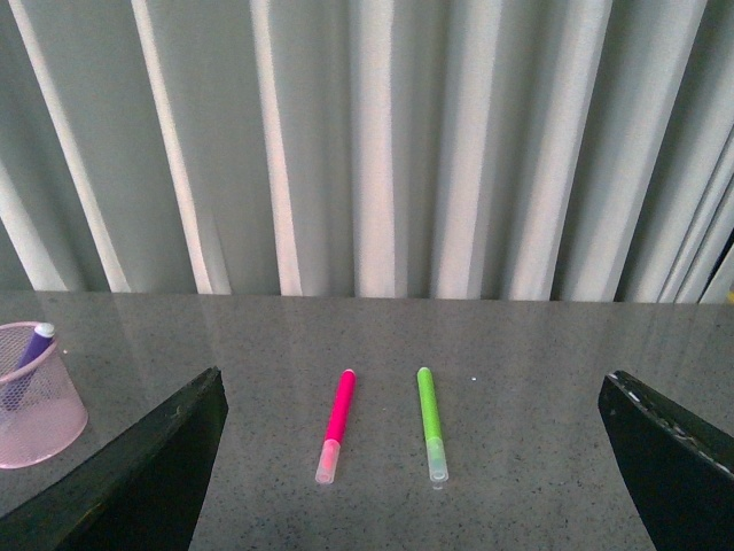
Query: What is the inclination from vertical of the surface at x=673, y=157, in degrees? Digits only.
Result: 1
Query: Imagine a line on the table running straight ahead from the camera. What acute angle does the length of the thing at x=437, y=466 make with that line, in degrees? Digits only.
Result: 1
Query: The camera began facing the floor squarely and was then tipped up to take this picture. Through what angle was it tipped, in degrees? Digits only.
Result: 63
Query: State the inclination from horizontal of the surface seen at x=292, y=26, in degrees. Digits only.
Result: 87
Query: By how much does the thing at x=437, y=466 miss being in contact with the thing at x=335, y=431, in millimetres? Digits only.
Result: 68
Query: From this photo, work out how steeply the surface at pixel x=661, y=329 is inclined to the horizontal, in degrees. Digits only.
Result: 0
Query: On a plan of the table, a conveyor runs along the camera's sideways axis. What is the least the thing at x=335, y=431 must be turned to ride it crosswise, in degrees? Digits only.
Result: 7
